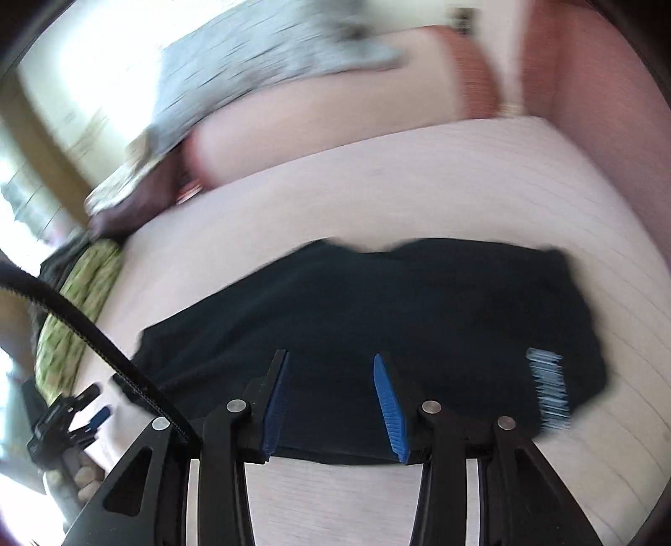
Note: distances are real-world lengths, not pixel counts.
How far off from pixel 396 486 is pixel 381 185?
13.69 inches

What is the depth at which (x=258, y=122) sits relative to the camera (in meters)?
0.47

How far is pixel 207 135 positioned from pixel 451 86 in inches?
22.48

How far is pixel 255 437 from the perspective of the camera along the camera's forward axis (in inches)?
2.57

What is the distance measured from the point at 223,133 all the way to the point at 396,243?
1.707 ft

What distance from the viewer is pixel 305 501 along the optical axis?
156 millimetres

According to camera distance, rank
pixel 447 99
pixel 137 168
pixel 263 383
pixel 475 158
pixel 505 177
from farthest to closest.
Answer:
pixel 137 168 > pixel 447 99 > pixel 475 158 > pixel 505 177 > pixel 263 383

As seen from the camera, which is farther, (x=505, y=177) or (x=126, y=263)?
(x=126, y=263)

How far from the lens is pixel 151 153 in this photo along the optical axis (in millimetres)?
535

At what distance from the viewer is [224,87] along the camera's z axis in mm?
407

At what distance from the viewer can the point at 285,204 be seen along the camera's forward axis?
15.70 inches

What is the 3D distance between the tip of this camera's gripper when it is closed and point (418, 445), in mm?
72

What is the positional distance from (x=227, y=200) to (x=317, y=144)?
0.23 m

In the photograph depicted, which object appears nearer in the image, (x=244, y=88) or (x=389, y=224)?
(x=389, y=224)

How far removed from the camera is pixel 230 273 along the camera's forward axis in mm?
353

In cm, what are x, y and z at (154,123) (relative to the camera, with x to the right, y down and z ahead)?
(-48.5, -45.3, 47.0)

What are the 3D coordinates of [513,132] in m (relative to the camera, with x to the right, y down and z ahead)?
(0.329, -0.283, 0.314)

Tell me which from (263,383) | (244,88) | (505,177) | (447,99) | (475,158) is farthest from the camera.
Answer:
(244,88)

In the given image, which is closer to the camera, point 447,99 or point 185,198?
point 447,99

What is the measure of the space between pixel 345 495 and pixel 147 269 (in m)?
0.60

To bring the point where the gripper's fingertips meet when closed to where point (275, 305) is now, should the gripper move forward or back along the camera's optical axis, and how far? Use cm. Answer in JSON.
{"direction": "forward", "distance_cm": 10.4}

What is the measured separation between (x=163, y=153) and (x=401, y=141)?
642 millimetres

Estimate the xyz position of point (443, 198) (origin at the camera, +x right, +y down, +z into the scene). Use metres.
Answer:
(0.136, -0.110, 0.280)

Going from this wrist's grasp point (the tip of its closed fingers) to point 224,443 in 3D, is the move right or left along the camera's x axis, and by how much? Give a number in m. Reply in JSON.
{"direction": "left", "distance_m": 0.031}

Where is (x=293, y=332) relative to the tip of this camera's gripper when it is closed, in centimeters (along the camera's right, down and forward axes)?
(-3.3, 0.0, 8.6)

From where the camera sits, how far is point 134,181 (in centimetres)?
54.7

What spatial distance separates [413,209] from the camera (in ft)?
0.95
